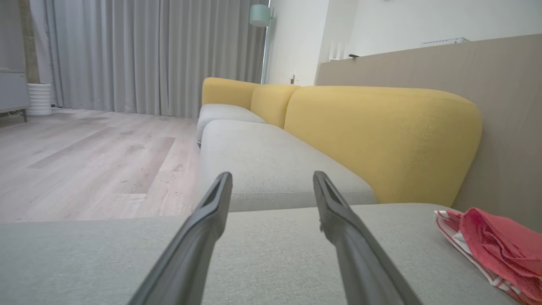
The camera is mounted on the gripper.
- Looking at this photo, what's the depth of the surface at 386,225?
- approx. 38.4 cm
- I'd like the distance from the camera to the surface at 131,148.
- approx. 164.3 cm
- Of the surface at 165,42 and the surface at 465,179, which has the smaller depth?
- the surface at 465,179
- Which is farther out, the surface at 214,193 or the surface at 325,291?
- the surface at 325,291
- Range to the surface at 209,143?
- approx. 92.3 cm
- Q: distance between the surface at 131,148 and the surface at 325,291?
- approx. 185.6 cm
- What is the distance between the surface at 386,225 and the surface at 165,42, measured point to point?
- approx. 357.6 cm
